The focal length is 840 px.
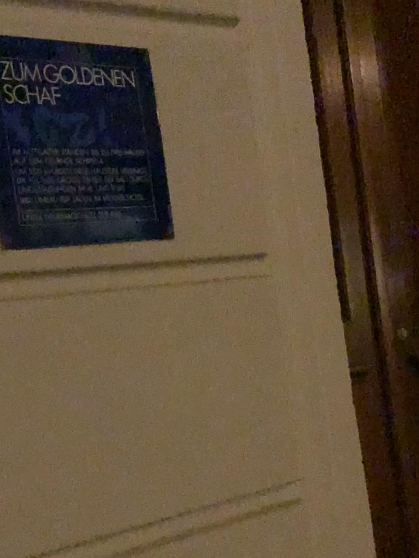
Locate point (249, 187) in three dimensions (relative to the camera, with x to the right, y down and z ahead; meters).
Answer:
(0.06, -0.15, 1.38)

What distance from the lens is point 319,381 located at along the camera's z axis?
4.87ft

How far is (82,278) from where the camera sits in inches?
46.0

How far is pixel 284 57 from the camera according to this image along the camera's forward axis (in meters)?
1.52

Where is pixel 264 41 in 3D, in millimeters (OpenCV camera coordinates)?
(92, -399, 1462)

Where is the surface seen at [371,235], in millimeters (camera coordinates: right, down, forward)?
(462, -124, 2448)

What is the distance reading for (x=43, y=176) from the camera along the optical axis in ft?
3.74

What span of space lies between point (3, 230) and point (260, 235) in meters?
0.46

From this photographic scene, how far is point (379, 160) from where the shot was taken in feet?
8.22

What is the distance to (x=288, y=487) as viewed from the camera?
4.40 ft

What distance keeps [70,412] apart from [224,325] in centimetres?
30

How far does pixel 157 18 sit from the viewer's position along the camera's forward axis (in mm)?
1299

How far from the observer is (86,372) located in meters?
1.14

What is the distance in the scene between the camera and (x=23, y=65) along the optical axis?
1.14 m
